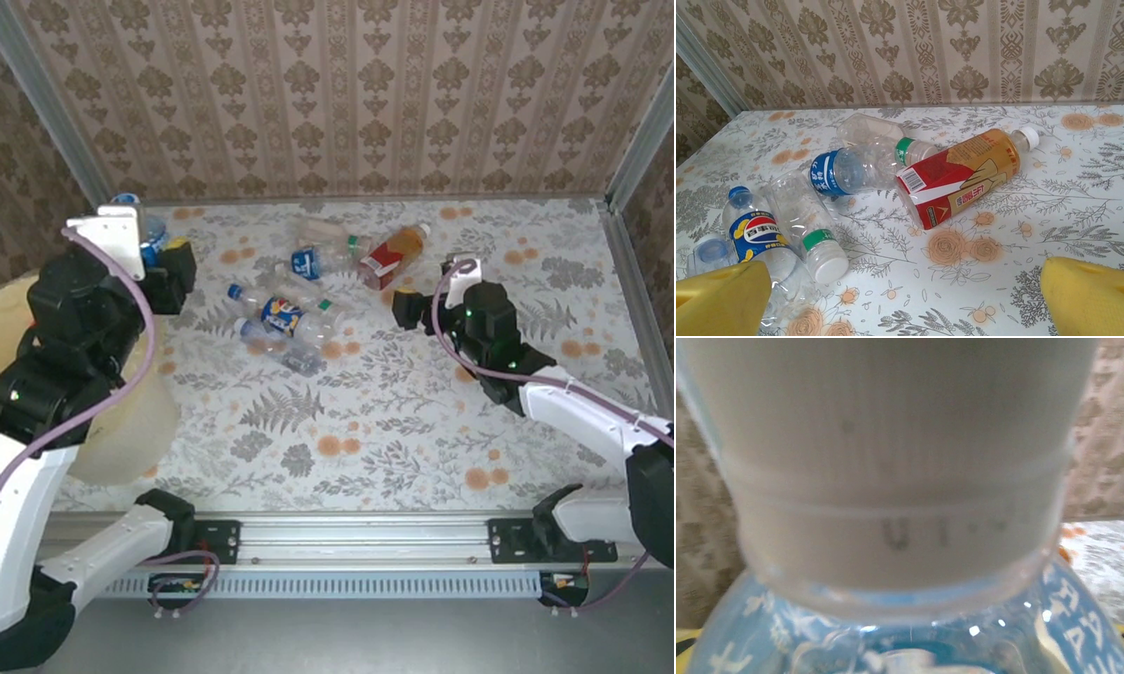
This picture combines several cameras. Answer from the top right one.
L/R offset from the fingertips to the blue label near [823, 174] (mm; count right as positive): -104
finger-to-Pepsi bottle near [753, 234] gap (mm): 282
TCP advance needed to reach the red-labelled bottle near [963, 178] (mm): 193
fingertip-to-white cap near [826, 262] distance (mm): 215
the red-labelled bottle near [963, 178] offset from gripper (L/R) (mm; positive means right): 66
